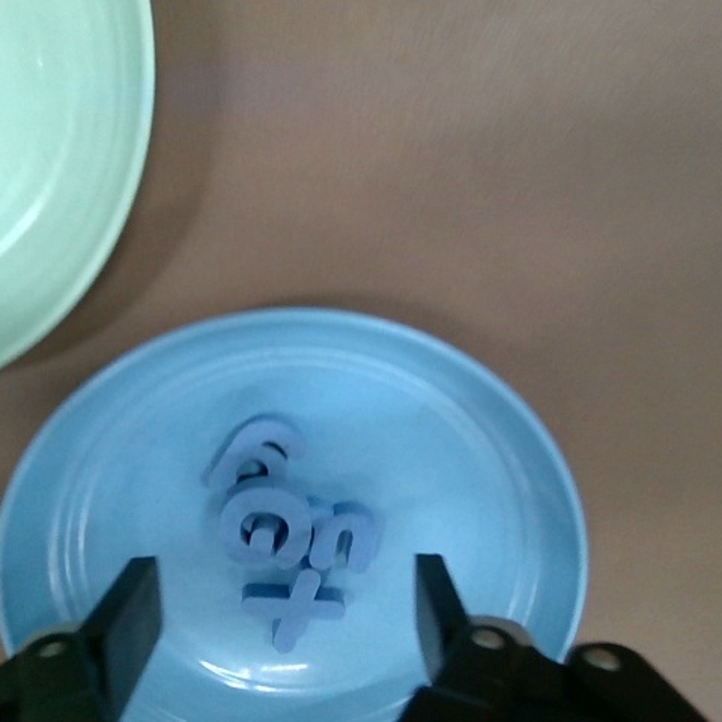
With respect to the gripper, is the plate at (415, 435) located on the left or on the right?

right

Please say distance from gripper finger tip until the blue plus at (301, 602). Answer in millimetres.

around 52 millimetres

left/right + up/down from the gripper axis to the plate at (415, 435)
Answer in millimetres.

42 millimetres right, then 30 millimetres up

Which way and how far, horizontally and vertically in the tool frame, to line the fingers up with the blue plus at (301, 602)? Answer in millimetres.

2 millimetres right, then 31 millimetres down

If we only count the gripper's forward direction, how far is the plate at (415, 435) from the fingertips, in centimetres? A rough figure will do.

around 4 centimetres

